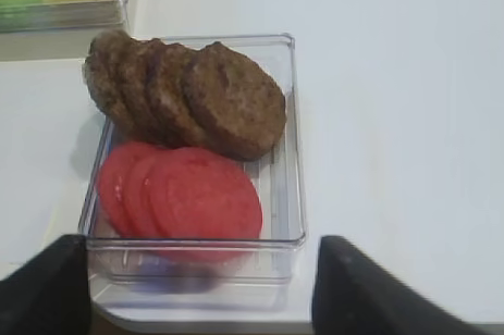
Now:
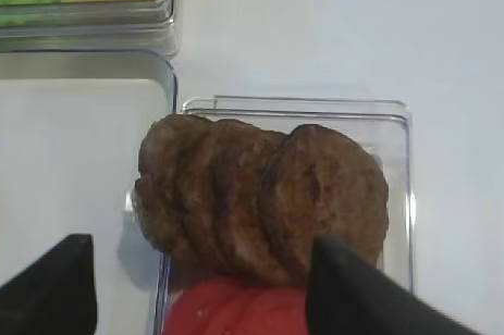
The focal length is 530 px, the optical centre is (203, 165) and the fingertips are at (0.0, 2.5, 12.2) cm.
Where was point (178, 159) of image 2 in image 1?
[119, 54]
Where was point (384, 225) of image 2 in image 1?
[283, 120]
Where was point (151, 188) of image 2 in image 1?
[98, 58]
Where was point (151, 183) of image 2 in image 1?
[98, 55]
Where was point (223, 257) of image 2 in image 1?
[151, 112]
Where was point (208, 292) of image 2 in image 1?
[139, 145]
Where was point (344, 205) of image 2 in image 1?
[249, 98]
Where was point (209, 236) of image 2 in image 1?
[141, 96]
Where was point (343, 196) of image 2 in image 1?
[248, 93]
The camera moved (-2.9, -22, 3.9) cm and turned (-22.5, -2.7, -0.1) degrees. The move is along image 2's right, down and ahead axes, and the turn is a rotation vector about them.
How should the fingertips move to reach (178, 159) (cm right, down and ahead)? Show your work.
Match in image 1: (119, 54)
Lens distortion: small
Corrected for the turn = (119, 54) rotated by (22.5, 2.7, 0.1) degrees = (132, -195)
Shift in y = -195 - 159 = -354 px
Pixels from centre = -195 - 165 = -360 px
Depth = (focal length * move down - pixels from centre * move ahead) / shift = (530 * (-22) - (-360) * 3.9) / (-354) = (-11660 - (-1404)) / (-354) = -10256 / (-354) = 29.0 cm
Right of the camera = (x - centre x) * depth / focal length = (178 - 203) * 29.0 / 530 = -1.4 cm
Down from the camera = (y - centre y) * depth / focal length = (159 - 165) * 29.0 / 530 = -0.3 cm
From the fingertips = (right, down, depth) - fingertips = (-1.4, -0.3, 29.0) - (0.0, 2.5, 12.2) = (-1.4, -2.8, 16.8) cm
Between the fingers? no
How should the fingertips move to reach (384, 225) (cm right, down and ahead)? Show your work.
Match in image 1: (283, 120)
Lens distortion: small
Corrected for the turn = (283, 120) rotated by (22.5, 2.7, 0.1) degrees = (321, -111)
Shift in y = -111 - 225 = -336 px
Pixels from centre = -111 - 165 = -276 px
Depth = (focal length * move down - pixels from centre * move ahead) / shift = (530 * (-22) - (-276) * 3.9) / (-336) = (-11660 - (-1076.4)) / (-336) = -10583.6 / (-336) = 31.5 cm
Right of the camera = (x - centre x) * depth / focal length = (384 - 203) * 31.5 / 530 = 10.8 cm
Down from the camera = (y - centre y) * depth / focal length = (225 - 165) * 31.5 / 530 = 3.6 cm
From the fingertips = (right, down, depth) - fingertips = (10.8, 3.6, 31.5) - (0.0, 2.5, 12.2) = (10.8, 1.1, 19.3) cm
Between the fingers? no
